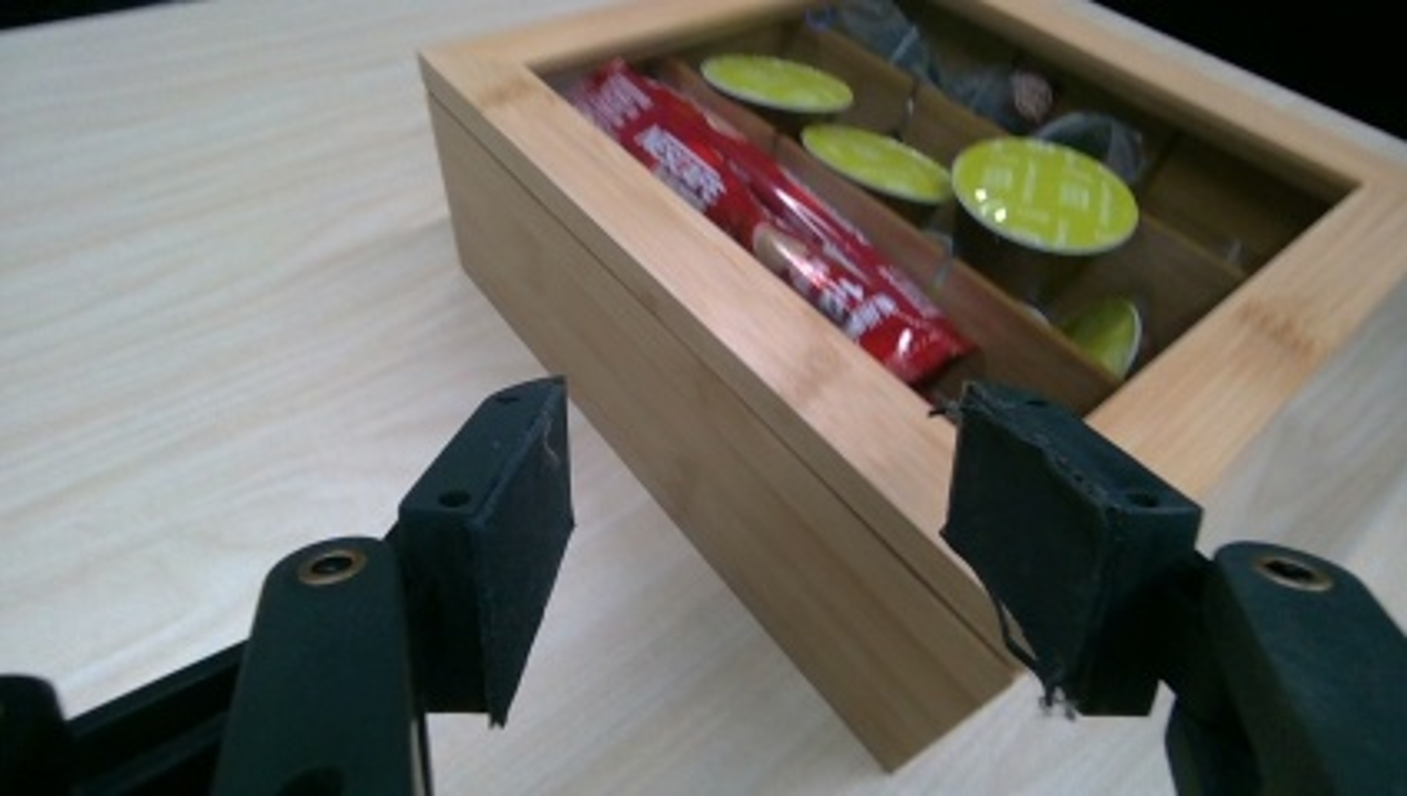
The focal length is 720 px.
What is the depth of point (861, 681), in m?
0.170
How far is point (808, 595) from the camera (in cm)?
17.2
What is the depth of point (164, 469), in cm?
21.7
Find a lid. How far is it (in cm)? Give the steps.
Pixel: (1036, 190)
Endpoints: (953, 165), (1132, 225)
Span in pixels = √((1132 − 953)² + (225 − 165)²) = 189 px
Physical span ≈ 5.3 cm
Depth = focal length × physical span / span in pixels = 720 × 5.3 / 189 = 20.2 cm
